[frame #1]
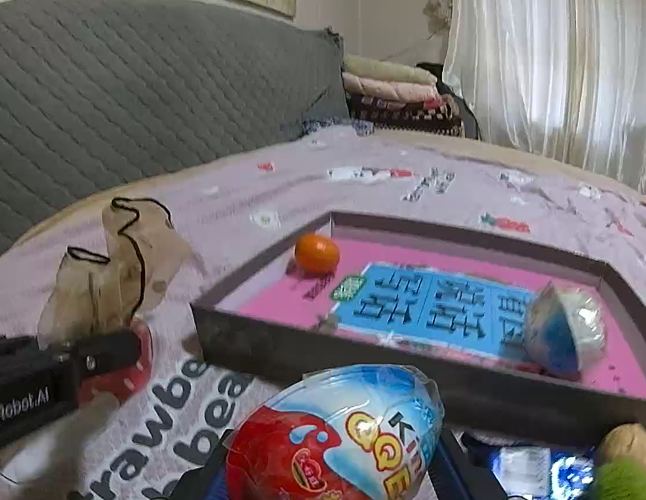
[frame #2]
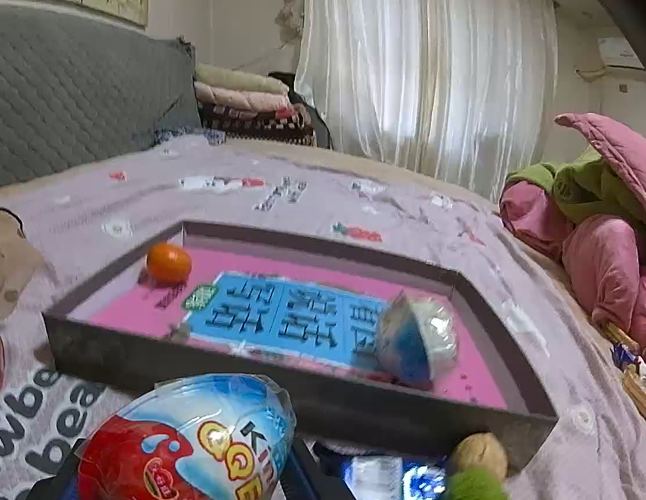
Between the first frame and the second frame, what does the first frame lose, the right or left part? Right.
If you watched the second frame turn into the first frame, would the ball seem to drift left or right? Right.
